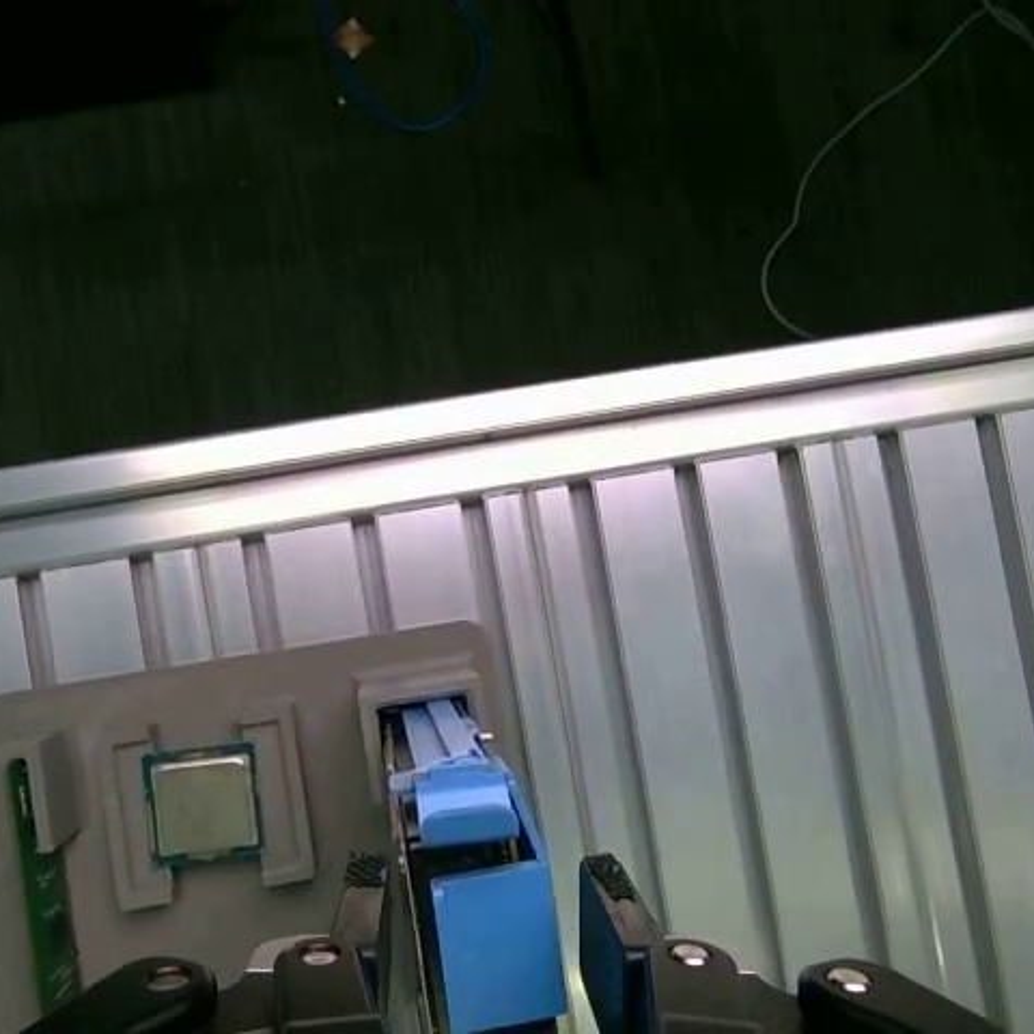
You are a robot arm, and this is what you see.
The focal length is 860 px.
Q1. What is the depth value of the small square chip at column 201, row 791? (Unit: centimeters)
A1. 27.5 cm

Q2. What's the actual width across the small square chip at column 201, row 791? (Unit: centimeters)
A2. 3.5 cm

Q3. I want to know how far the green memory stick at column 42, row 871 is from the camera. (Unit: centimeters)
A3. 26.8 cm

